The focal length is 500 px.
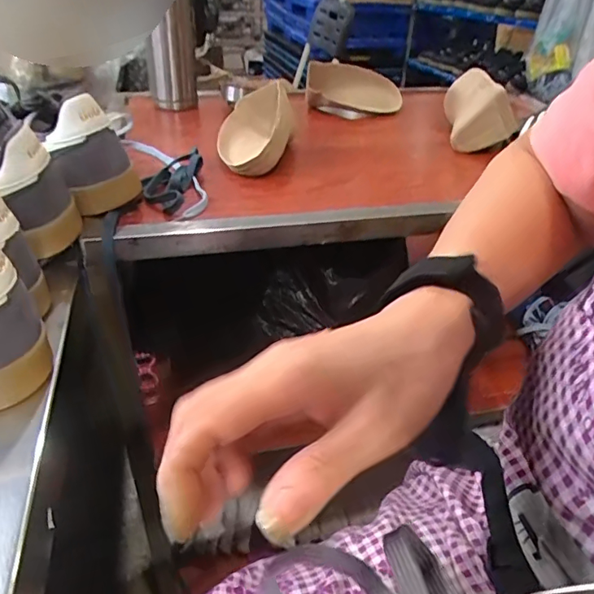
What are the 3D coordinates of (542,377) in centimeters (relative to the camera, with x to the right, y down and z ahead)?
(12.2, 4.0, 25.1)

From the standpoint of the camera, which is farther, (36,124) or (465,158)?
(465,158)

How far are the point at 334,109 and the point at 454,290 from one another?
2.252 feet

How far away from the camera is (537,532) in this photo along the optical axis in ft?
0.873

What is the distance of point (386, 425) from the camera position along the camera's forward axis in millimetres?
185

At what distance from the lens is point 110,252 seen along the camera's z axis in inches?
17.89

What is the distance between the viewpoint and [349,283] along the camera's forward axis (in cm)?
64.6

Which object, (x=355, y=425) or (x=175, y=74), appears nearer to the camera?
(x=355, y=425)

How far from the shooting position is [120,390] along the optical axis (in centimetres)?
55.4

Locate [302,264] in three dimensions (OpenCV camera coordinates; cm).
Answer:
(0.7, -4.2, 63.4)

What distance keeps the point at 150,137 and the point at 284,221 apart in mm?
375

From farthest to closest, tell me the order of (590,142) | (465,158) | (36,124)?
(465,158), (36,124), (590,142)

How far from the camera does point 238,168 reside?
0.592 m

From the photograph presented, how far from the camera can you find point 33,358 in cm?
31.3

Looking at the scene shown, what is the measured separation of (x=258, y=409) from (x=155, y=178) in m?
0.424

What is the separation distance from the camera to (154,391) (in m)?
0.702

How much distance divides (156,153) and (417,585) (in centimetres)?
61.8

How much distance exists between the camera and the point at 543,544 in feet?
0.832

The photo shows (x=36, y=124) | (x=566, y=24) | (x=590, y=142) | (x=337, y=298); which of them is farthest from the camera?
(x=566, y=24)

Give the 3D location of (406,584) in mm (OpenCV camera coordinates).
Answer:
(36, 95, 166)

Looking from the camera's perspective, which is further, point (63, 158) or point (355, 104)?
point (355, 104)

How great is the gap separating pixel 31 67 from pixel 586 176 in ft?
3.620

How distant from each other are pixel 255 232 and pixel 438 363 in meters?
0.308
